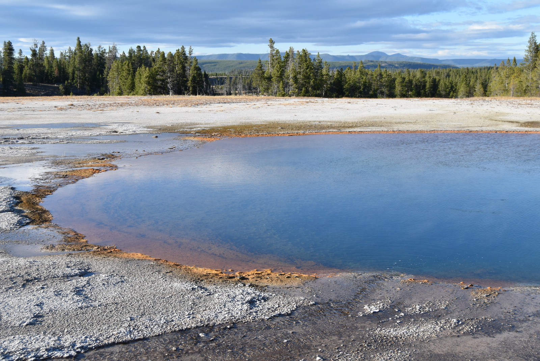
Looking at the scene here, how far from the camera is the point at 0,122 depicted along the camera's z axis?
96.1 ft

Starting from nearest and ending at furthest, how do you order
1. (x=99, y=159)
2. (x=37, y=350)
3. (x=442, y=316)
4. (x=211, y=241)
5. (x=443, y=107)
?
(x=37, y=350)
(x=442, y=316)
(x=211, y=241)
(x=99, y=159)
(x=443, y=107)

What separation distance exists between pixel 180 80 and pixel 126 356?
80.1 metres

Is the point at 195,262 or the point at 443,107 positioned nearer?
the point at 195,262

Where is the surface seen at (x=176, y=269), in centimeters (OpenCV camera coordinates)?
(-154, 147, 670)

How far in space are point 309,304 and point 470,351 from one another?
1.99 metres

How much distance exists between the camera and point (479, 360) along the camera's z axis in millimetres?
4324

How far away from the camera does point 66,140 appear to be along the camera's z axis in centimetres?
2153

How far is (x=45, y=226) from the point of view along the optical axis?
8742 millimetres

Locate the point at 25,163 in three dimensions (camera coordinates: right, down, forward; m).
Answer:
(-9.25, -0.66, 15.35)

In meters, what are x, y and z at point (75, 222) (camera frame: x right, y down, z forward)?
(-4.46, 0.96, 9.28)

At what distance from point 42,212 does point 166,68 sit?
7211 cm

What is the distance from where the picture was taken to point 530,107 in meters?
40.4

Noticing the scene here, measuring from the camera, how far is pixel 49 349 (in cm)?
439

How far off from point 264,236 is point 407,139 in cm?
1610

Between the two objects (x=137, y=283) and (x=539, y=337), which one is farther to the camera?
(x=137, y=283)

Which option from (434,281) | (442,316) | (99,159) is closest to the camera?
(442,316)

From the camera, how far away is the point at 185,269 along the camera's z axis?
6.74 metres

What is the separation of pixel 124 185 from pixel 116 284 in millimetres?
7207

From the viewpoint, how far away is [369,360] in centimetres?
429

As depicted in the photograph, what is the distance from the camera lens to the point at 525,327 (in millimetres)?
5012

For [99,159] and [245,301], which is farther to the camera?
[99,159]

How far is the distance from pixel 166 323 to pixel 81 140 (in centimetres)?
1912
